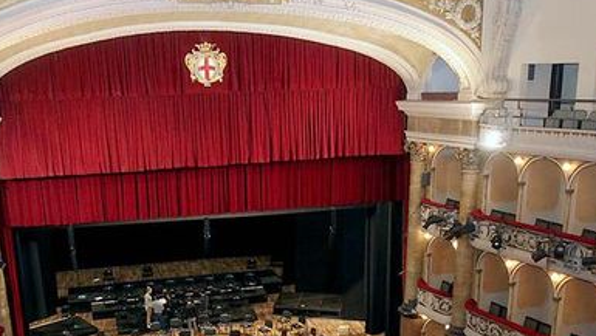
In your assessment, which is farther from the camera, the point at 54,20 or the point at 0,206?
the point at 0,206

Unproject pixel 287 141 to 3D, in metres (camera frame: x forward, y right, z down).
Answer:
(15.85, -0.27, -0.56)

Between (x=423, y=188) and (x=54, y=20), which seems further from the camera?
(x=423, y=188)

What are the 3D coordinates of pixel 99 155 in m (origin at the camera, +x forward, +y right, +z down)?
(14.40, -4.21, -0.23)

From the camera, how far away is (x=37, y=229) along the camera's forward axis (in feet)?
68.5

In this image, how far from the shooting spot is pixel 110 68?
46.8 ft

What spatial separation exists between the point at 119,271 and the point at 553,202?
1537 centimetres

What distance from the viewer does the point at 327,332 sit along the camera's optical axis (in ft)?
68.2

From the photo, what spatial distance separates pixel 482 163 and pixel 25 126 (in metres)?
9.46

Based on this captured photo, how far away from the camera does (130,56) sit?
47.2 ft

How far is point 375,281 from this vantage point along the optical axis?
63.9 feet

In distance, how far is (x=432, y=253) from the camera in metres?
16.4

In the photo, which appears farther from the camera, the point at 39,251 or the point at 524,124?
the point at 39,251

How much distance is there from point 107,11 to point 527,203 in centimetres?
879

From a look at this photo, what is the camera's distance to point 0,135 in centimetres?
1380

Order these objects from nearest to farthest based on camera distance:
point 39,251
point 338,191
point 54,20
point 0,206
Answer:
point 54,20 → point 0,206 → point 338,191 → point 39,251

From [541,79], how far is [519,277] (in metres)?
5.19

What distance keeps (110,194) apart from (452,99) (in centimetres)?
796

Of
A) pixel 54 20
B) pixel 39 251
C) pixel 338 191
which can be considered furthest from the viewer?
pixel 39 251

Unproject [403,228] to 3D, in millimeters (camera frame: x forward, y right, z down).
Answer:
(17519, 2677, 1593)

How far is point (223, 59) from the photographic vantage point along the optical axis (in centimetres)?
1500

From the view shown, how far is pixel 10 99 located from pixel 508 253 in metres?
10.4

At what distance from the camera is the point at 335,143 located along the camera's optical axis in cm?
1625
